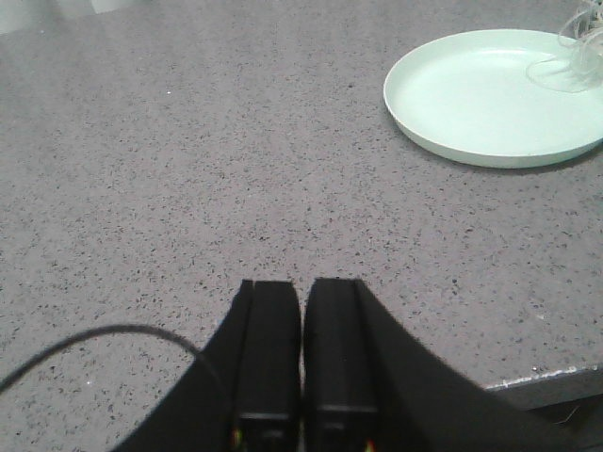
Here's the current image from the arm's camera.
the plate at <490, 94> distance from viewpoint: 39.8 cm.
pixel <233, 215> depth: 35.3 cm.
